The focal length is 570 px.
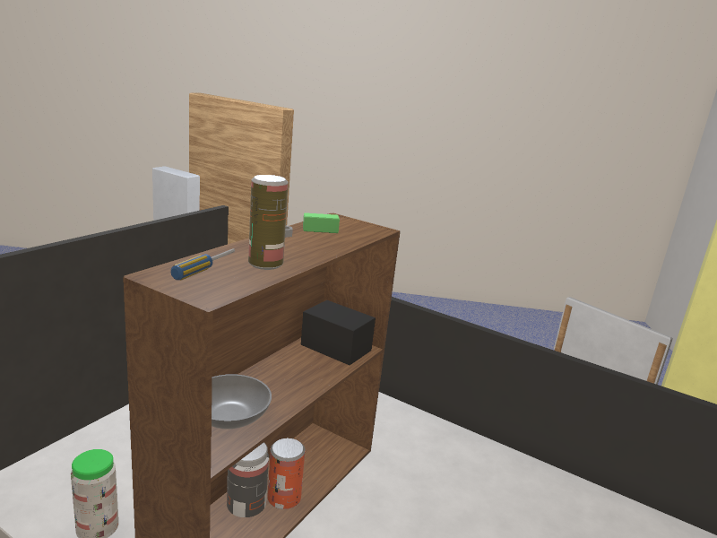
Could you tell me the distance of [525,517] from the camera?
1.161 meters

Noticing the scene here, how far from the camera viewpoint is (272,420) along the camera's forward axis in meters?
0.937

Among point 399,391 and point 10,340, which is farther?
point 399,391

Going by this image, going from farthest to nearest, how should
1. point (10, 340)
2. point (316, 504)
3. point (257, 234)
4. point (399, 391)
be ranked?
1. point (399, 391)
2. point (10, 340)
3. point (316, 504)
4. point (257, 234)

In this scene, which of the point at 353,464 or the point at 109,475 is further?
the point at 353,464

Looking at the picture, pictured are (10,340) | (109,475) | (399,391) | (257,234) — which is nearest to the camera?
(257,234)

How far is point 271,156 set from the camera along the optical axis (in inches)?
87.94

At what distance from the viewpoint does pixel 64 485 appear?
1.115 m

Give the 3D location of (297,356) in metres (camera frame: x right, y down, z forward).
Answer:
(-0.123, 0.175, 1.141)

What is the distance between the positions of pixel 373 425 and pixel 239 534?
1.210ft

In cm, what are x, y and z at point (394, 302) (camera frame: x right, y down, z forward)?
(9.2, 8.5, 144.2)

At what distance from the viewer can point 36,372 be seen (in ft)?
4.259

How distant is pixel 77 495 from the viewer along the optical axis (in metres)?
0.959

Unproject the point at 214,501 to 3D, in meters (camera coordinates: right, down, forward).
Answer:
(-0.278, 0.450, 1.105)

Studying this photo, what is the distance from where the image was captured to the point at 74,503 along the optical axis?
3.190 ft

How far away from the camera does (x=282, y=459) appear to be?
1061 mm

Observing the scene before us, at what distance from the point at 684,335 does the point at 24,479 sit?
6.170 ft

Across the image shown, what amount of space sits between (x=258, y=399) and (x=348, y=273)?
0.351 meters

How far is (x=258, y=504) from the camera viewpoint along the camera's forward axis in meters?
1.071

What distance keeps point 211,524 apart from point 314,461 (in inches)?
10.36

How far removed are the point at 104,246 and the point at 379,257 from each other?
682 millimetres

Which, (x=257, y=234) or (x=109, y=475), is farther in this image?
(x=109, y=475)

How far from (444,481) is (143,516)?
626 mm
